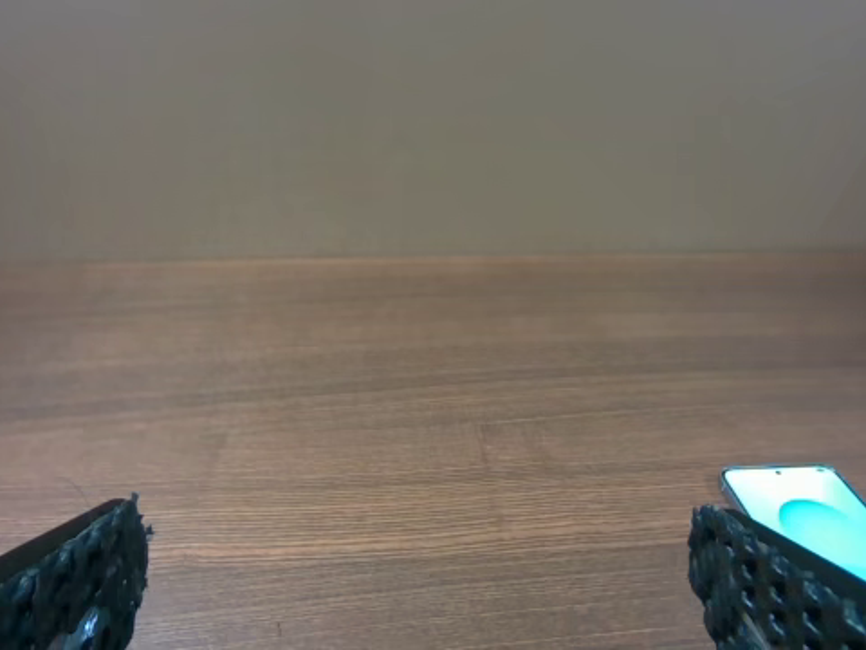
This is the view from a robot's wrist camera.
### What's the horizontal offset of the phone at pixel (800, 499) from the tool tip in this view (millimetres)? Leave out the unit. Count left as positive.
-206

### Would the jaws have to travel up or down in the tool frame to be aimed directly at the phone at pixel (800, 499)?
down

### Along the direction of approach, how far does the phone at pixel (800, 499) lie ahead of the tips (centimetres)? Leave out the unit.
17.7

